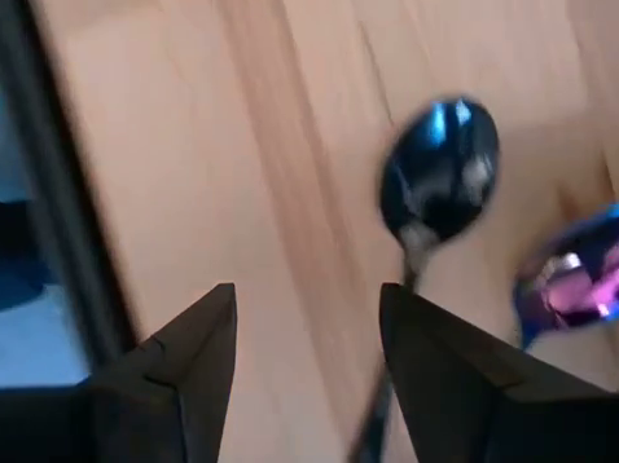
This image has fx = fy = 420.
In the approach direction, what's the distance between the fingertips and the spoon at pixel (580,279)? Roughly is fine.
Estimated 0.04 m.

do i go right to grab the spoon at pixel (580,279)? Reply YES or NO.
YES.

